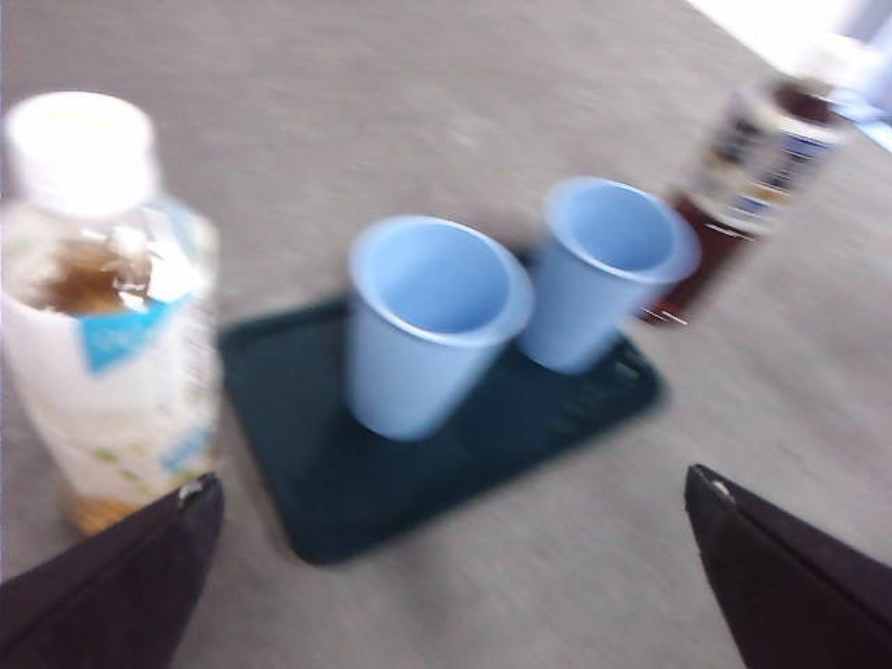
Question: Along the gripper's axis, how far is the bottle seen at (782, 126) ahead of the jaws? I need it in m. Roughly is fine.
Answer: 0.27 m ahead.

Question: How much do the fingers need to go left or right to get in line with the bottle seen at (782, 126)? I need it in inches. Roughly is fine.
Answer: I'd say 7 in to the right.

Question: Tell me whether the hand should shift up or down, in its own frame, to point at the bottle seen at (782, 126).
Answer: Move up.

